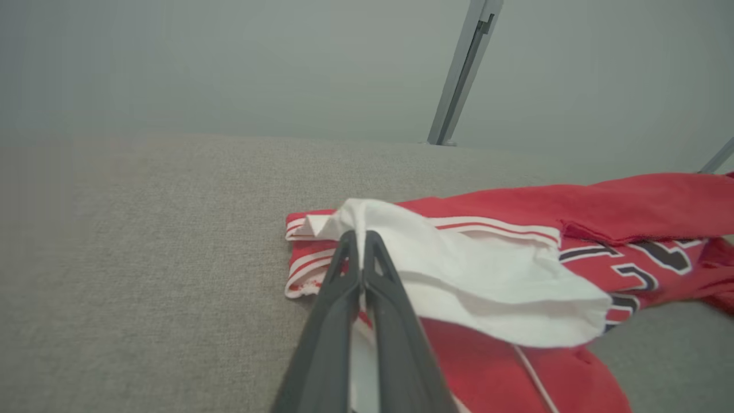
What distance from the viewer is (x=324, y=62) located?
537 millimetres

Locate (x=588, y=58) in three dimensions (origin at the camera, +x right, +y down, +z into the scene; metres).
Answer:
(0.501, -0.365, 0.612)

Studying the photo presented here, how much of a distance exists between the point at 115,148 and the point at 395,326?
0.327 meters

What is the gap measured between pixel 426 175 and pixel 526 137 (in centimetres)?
59.8

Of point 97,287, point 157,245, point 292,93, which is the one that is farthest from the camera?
point 292,93

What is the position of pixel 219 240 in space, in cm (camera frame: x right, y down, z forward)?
(-9.7, 1.5, 18.1)

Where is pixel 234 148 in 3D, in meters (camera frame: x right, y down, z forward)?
(-0.136, -0.071, 0.283)

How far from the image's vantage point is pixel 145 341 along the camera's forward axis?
5.07 inches

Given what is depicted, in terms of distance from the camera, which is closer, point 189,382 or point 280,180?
point 189,382

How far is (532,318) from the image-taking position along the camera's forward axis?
0.116 meters

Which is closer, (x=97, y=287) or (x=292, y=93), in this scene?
(x=97, y=287)

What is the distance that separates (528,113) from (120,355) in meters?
0.828

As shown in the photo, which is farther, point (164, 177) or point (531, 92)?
point (531, 92)

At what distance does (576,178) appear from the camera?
0.342m

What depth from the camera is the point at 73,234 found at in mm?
170

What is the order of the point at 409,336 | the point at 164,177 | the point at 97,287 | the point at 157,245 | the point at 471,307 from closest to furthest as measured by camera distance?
the point at 409,336 → the point at 471,307 → the point at 97,287 → the point at 157,245 → the point at 164,177

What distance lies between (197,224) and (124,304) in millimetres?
65

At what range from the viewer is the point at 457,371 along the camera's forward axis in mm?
124

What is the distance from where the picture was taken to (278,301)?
154 mm

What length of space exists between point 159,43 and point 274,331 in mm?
578

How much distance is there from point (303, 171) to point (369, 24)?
401mm

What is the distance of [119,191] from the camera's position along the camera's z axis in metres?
0.208

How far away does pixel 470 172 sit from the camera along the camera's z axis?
30.7cm
